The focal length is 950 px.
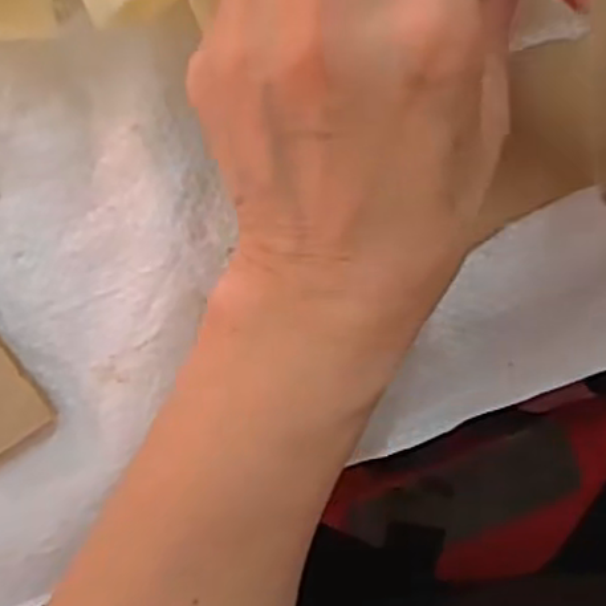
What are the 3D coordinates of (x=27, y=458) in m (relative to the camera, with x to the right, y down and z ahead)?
(-0.093, 0.053, 0.323)

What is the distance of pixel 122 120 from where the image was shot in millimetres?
316

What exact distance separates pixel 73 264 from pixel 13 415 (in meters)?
0.054

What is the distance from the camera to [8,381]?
31.5cm

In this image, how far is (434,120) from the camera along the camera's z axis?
0.213m

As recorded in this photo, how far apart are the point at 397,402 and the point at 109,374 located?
0.096 meters

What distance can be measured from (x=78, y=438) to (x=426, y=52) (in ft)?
0.593

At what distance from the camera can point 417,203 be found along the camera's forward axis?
22.4 cm

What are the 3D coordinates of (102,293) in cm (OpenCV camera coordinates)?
(-6.5, -0.2, 31.6)

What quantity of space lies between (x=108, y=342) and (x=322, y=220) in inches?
4.54

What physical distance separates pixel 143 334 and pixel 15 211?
0.205 feet

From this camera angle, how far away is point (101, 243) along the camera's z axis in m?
0.319

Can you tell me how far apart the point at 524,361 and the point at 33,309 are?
167 millimetres

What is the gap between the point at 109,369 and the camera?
31.5 cm

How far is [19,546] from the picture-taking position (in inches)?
12.91

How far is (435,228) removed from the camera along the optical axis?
0.755 feet

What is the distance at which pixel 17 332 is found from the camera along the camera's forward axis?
1.066ft

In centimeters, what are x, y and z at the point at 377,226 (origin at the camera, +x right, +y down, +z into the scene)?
(1.8, -1.8, 22.6)
